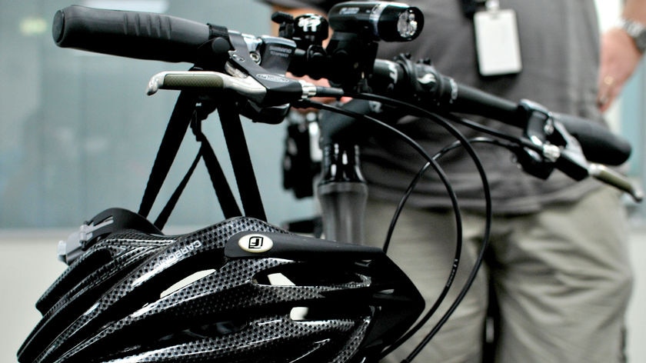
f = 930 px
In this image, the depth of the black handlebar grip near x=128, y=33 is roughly 758 mm.
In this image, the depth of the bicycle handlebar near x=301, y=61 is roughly 845 mm.
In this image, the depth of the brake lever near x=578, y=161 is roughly 1000 mm.
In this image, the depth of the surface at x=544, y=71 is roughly 1229 mm.
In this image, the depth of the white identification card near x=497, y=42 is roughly 1185 mm.
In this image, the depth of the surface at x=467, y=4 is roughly 1189 mm.
